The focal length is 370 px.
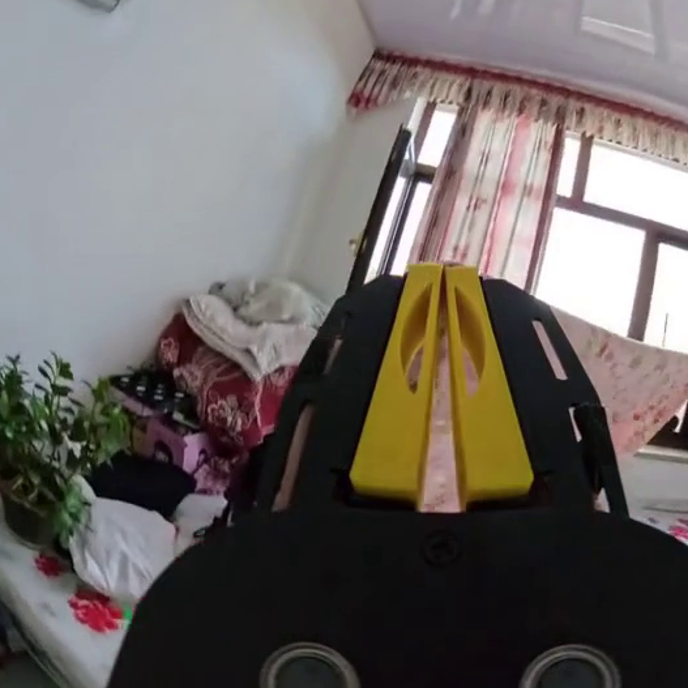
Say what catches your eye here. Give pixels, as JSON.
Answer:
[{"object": "wide window", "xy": [654, 242]}, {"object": "pink floral skirt", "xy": [633, 384]}]

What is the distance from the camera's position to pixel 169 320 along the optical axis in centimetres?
152.9

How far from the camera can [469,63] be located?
1.74 metres

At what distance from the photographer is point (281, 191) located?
1850 millimetres

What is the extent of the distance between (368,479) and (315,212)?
2.23 m

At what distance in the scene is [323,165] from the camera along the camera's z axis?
2.06 meters

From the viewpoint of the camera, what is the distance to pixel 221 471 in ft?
4.45

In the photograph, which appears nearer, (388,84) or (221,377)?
(221,377)

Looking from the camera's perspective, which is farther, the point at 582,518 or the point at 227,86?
the point at 227,86

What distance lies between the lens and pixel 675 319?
1617 millimetres

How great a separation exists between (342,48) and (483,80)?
2.921 ft

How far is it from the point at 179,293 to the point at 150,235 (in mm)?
291

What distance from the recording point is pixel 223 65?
1.21 m

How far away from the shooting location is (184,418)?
1.31 m

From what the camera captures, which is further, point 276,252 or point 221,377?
point 276,252

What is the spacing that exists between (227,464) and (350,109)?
2.05m

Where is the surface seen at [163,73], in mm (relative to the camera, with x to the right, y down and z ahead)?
(-711, -876, 1028)

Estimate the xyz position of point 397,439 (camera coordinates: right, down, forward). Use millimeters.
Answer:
(10, 19, 74)
